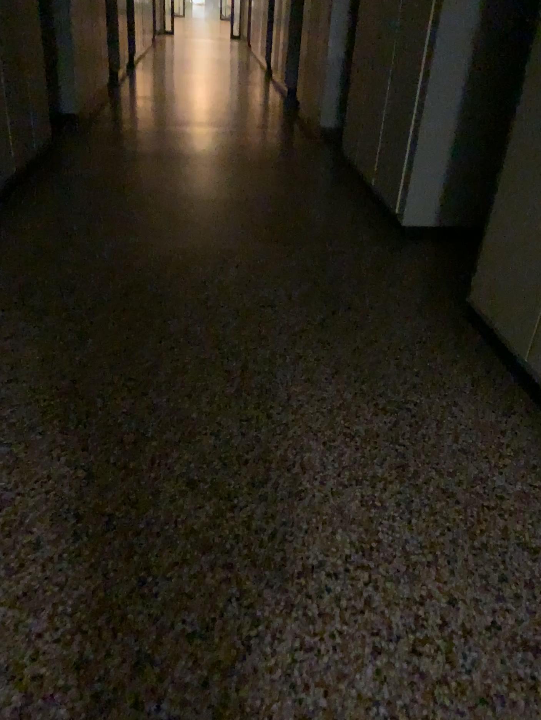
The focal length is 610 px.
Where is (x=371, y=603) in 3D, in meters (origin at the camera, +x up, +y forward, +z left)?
(-0.63, 1.59, -0.26)

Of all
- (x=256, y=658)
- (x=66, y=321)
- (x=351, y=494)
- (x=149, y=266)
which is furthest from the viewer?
(x=149, y=266)

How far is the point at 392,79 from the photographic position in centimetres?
409

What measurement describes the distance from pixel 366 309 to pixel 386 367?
0.55 meters

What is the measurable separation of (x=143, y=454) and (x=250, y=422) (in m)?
0.41

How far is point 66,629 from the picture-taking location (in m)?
1.48

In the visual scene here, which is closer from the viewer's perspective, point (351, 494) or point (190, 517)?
point (190, 517)

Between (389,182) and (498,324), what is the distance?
1849 mm

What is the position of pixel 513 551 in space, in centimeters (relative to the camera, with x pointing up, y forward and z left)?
(-55, 177, -70)

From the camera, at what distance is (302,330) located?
286cm

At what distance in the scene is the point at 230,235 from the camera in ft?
12.9

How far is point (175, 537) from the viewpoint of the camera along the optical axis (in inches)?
68.7

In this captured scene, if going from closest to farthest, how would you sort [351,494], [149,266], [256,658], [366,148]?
[256,658], [351,494], [149,266], [366,148]

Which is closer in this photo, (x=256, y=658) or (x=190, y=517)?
(x=256, y=658)

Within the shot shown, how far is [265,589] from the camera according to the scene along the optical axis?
1614mm

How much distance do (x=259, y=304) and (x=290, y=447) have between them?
111cm

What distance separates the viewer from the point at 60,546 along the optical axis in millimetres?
1691

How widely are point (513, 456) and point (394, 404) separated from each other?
1.52ft

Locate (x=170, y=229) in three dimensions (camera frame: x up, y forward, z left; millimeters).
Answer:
(844, 3946, 648)

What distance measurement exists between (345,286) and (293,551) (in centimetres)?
189

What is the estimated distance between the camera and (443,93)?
11.7 feet

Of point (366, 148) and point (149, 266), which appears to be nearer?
point (149, 266)

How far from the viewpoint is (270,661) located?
1.44m
